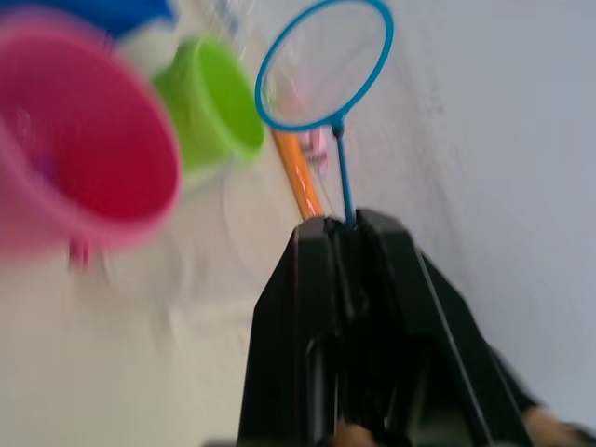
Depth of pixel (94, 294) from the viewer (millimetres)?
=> 236 mm
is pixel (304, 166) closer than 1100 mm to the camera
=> yes
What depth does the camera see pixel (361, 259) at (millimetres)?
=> 72 mm
